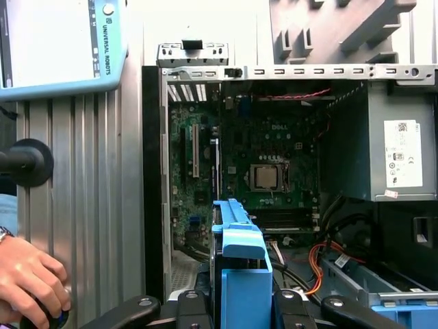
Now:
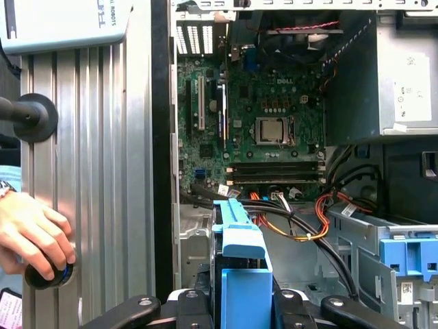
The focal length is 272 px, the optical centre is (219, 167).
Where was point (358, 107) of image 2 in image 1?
[351, 166]
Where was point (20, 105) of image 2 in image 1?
[16, 154]
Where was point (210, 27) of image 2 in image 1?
[203, 85]
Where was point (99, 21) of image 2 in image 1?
[94, 69]
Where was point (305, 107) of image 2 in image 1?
[299, 153]
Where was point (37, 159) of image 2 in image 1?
[33, 203]
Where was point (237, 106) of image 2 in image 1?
[231, 153]
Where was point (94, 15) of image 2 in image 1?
[89, 63]
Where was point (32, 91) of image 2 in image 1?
[28, 136]
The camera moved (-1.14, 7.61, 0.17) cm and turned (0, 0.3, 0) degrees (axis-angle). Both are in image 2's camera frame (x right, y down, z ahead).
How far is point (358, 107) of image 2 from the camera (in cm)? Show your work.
Match in image 1: (351, 166)
Lens distortion: small
With the camera's turn undone = (351, 166) rotated by (0, -0.3, 0) degrees = (349, 166)
Disparity in y = 166 − 107 = 59 px
Pixels from centre = 166 − 167 = -1 px
Depth = (focal length × move down − pixels from centre × move ahead) ÷ disparity = (272 × 7.61 − (-1) × 0.17) ÷ 59 = (2069.92 − (-0.17)) ÷ 59 = 2070.09 ÷ 59 = 35.1 cm
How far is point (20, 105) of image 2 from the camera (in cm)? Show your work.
Match in image 1: (16, 154)
Lens distortion: small
With the camera's turn undone = (16, 154) rotated by (0, -0.3, 0) degrees = (14, 154)
Disparity in y = 154 − 105 = 49 px
Pixels from centre = 154 − 167 = -13 px
Depth = (focal length × move down − pixels from centre × move ahead) ÷ disparity = (272 × 7.61 − (-13) × 0.17) ÷ 49 = (2069.92 − (-2.21)) ÷ 49 = 2072.13 ÷ 49 = 42.3 cm
